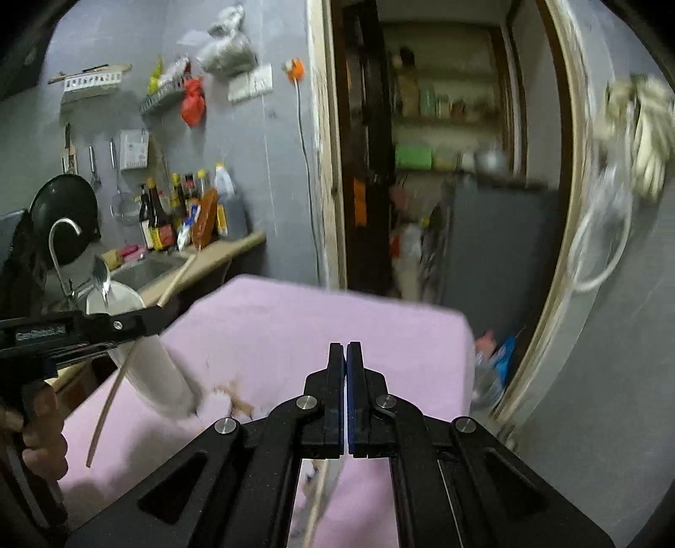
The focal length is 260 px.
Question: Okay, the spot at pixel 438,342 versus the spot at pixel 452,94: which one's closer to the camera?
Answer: the spot at pixel 438,342

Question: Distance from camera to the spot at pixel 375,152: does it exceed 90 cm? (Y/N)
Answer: Y

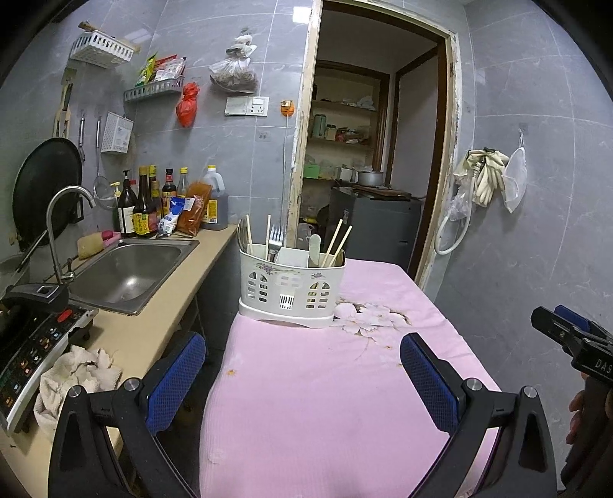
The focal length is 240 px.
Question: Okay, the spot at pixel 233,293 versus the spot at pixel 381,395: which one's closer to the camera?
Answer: the spot at pixel 381,395

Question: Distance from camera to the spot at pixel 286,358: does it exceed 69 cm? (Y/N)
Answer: N

